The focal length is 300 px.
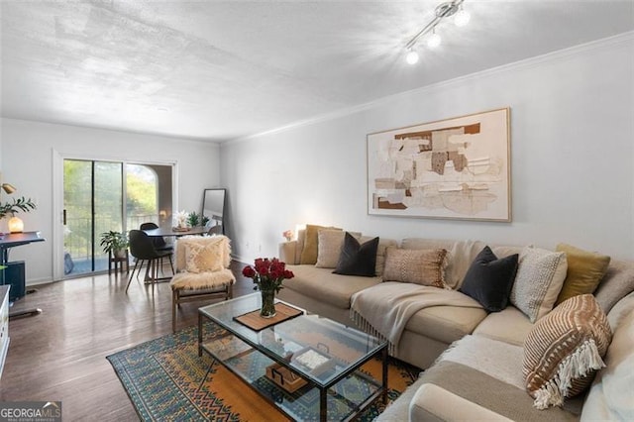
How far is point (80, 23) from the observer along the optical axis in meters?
1.96

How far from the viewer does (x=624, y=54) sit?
2.16m

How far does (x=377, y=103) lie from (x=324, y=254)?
1882mm

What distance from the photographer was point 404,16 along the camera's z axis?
191 centimetres

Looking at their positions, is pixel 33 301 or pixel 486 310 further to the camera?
pixel 33 301

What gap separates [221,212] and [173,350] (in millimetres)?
3876

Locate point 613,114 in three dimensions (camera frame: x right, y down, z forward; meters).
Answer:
(2.17, -0.71, 2.21)

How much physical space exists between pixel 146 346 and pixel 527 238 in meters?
3.40

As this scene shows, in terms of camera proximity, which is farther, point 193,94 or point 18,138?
point 18,138

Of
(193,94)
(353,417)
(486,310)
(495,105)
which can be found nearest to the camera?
(353,417)

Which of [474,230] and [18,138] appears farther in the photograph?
[18,138]

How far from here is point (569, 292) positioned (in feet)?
6.42

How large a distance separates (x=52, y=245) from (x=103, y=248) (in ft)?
2.24

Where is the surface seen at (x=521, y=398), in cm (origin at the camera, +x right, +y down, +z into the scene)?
(83, 76, 123)

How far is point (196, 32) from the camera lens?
207cm

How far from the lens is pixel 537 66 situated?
252cm

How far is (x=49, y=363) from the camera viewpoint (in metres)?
2.35

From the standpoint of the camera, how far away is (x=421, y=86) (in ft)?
10.3

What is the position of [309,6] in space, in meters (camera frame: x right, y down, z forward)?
(-0.04, -1.21, 1.79)

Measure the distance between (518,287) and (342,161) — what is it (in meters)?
2.48

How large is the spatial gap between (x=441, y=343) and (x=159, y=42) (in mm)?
2912

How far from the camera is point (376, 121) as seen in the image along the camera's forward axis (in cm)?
362

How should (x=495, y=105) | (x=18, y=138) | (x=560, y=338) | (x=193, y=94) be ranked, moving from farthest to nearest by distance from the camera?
(x=18, y=138) → (x=193, y=94) → (x=495, y=105) → (x=560, y=338)
